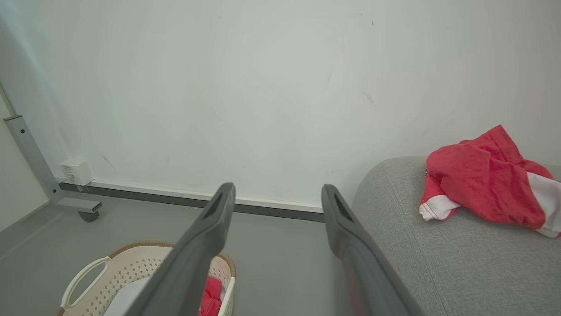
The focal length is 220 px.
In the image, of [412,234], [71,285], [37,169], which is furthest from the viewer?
[37,169]

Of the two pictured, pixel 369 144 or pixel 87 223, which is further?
pixel 87 223

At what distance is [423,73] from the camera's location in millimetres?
525

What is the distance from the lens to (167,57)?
61.7 cm

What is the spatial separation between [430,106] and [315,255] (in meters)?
0.51

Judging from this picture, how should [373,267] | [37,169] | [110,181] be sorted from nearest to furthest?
[373,267] → [37,169] → [110,181]

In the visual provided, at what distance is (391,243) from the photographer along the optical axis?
1.033 feet

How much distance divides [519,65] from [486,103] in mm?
97

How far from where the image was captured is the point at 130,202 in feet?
2.84

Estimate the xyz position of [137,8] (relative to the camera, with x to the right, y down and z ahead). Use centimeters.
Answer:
(-36.4, -38.2, 57.5)

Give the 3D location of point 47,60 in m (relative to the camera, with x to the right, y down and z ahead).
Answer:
(-0.740, -0.312, 0.683)

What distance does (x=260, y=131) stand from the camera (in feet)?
2.18

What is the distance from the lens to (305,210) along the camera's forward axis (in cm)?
74.5

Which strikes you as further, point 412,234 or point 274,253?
point 274,253

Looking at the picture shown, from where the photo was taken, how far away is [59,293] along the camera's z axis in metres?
0.52

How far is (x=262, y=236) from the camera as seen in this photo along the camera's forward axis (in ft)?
2.33

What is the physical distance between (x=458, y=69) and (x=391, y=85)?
148 mm

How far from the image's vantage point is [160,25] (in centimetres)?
58.5

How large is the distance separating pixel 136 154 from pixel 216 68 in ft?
1.48

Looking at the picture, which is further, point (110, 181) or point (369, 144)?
point (110, 181)

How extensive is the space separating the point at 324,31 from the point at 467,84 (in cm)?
35.8

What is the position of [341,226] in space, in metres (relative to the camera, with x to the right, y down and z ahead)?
(0.022, 0.025, 0.079)

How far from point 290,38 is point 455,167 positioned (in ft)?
1.46
